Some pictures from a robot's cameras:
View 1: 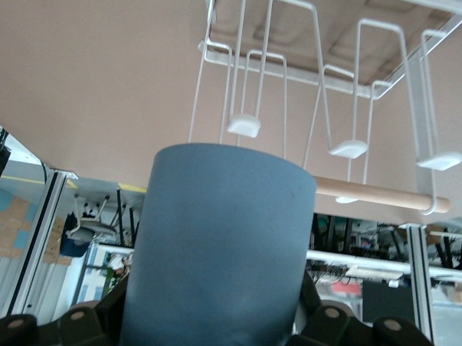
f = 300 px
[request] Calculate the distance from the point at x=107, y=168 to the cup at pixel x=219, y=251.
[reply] ~30.4 in
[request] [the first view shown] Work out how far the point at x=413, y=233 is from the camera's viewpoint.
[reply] ~40.7 in
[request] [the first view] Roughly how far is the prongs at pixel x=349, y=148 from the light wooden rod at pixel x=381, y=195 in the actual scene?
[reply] ~2.8 in
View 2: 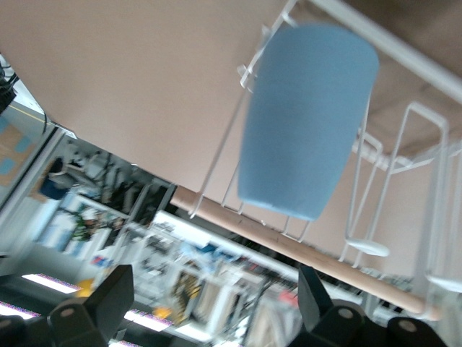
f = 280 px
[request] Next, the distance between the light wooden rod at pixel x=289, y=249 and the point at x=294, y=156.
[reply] ~3.3 in
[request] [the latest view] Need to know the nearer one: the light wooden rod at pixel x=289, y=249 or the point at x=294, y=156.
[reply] the point at x=294, y=156
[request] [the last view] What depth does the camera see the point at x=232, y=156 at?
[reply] ~21.5 in
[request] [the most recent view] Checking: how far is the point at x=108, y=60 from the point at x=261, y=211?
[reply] ~21.6 in
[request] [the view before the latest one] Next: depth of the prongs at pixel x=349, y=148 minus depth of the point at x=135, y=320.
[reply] ~4.2 in
